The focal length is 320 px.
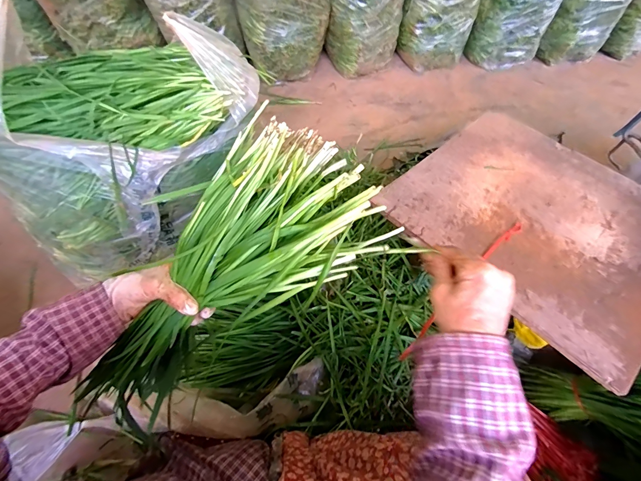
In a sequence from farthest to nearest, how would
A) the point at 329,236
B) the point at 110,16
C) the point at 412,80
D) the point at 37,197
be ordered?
the point at 412,80, the point at 110,16, the point at 37,197, the point at 329,236

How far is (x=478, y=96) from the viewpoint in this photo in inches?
54.28

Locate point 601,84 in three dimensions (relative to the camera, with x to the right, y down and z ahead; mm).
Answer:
(1264, -701, 1440)

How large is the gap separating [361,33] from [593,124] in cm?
98.4

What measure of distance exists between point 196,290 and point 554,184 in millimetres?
648

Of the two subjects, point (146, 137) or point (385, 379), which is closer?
point (146, 137)

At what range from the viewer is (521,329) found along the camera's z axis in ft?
2.10

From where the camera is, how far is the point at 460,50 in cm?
142.6

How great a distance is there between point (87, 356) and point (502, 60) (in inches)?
70.97

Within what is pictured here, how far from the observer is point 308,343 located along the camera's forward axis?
0.67 metres

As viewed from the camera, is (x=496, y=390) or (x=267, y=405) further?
(x=267, y=405)

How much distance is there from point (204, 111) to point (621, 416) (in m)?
0.89

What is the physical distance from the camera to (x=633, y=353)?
427mm

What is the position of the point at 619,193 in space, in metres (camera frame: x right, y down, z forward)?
(0.554, -0.088, 0.593)

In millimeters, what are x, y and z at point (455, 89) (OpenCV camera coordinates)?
(588, -658, 1395)

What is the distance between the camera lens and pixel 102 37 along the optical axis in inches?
46.25

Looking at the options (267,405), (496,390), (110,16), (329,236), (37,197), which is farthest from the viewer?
(110,16)

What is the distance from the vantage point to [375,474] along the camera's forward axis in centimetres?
38.2

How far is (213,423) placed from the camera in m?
0.53

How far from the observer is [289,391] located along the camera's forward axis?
22.48 inches

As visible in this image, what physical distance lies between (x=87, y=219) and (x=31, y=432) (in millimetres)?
457

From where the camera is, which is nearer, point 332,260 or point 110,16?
point 332,260

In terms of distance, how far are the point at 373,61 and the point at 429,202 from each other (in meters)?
1.07
